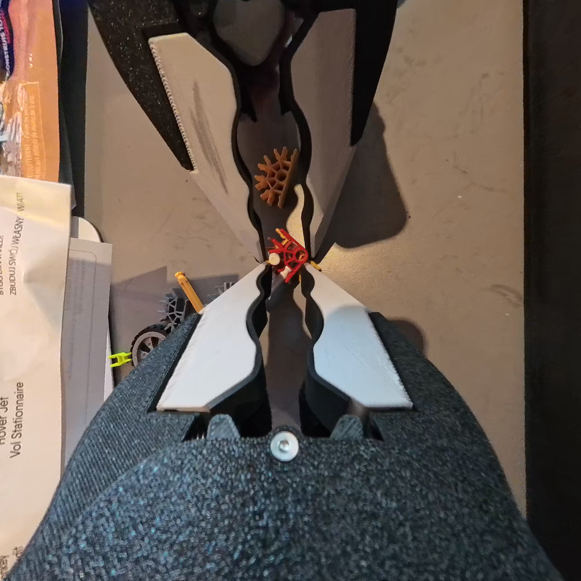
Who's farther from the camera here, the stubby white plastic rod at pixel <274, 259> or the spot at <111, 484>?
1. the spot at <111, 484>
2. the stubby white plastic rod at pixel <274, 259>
2
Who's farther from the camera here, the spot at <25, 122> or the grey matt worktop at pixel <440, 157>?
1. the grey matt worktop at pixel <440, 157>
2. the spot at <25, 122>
2
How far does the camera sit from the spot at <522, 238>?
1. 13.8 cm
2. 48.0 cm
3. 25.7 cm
1
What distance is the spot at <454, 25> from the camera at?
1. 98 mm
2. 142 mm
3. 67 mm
2
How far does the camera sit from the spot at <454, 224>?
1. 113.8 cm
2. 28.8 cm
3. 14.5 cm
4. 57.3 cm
3
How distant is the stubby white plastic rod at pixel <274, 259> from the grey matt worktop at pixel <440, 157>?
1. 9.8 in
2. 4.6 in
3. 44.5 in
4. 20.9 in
2
